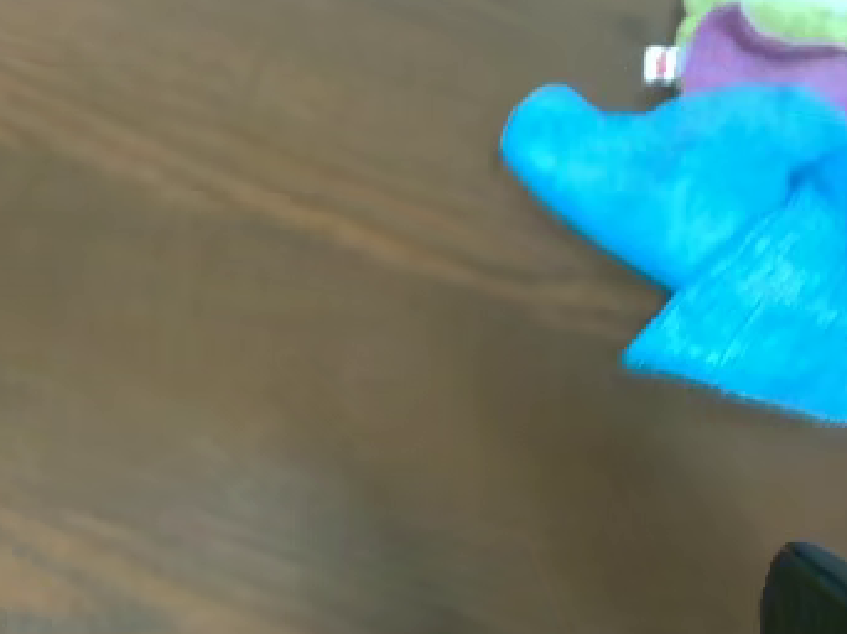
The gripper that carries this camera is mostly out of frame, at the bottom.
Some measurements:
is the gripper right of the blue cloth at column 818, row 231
No.
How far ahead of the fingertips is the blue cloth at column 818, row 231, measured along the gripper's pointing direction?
Approx. 11.5 inches.
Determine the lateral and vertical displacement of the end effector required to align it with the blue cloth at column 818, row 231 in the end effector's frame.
Right: 8.5 inches / down: 2.0 inches.
